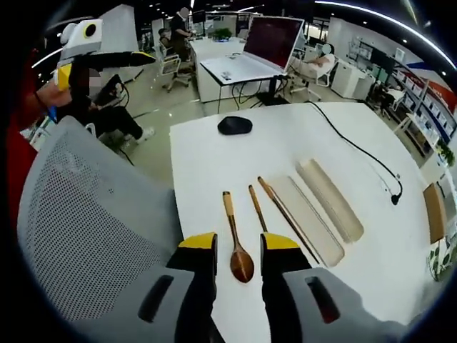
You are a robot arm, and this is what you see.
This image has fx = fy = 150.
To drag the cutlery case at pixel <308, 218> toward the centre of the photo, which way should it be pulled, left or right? Left.
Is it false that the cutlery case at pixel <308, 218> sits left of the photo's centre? Yes.
